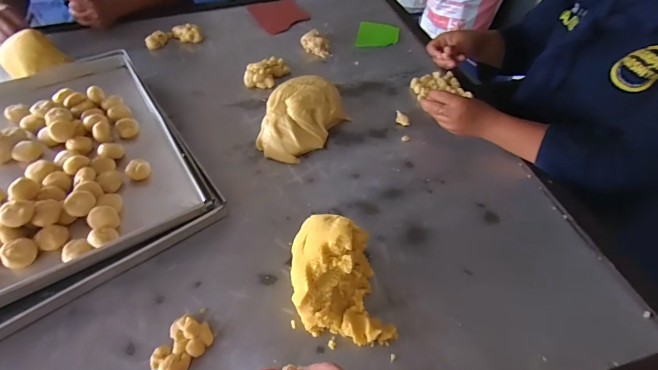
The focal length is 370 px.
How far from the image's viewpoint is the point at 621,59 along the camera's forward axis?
0.64m

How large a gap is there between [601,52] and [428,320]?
58.3cm

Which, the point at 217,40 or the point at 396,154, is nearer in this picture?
the point at 396,154

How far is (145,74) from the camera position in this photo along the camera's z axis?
87.6 cm

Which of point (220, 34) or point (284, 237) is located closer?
point (284, 237)

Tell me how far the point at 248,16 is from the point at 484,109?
0.72m

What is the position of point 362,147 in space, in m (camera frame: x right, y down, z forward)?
(0.066, -0.073, 0.718)

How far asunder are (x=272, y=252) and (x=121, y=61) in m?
0.61

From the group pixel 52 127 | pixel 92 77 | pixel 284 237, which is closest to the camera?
pixel 284 237

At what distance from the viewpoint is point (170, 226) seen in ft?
1.85

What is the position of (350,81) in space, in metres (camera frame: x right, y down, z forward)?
(0.049, -0.239, 0.841)

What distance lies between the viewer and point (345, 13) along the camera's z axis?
1.00 metres

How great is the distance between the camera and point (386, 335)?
1.573ft

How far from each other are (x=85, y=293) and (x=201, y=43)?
68.9cm

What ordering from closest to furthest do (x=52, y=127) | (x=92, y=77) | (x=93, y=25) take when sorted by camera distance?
(x=52, y=127) → (x=92, y=77) → (x=93, y=25)

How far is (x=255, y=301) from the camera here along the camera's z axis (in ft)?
1.73

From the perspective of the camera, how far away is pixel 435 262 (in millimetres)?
565

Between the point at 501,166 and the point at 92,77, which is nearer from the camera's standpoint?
the point at 501,166

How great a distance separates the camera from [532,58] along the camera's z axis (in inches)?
30.23

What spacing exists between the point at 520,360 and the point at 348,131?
481 millimetres

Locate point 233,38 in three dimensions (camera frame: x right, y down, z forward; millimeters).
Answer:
(-254, -390, 972)

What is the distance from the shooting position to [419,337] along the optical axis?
1.612 feet

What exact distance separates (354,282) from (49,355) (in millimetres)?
415
